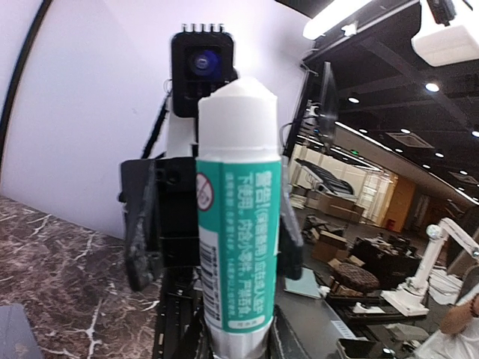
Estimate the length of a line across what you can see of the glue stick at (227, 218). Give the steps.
Actual size ≈ 2.2 cm
Edge pixels: (198, 218), (278, 218)
Size in pixels = 278 - 198 = 80 px
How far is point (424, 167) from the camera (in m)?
4.553
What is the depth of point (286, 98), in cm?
82.0
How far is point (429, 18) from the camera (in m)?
0.235
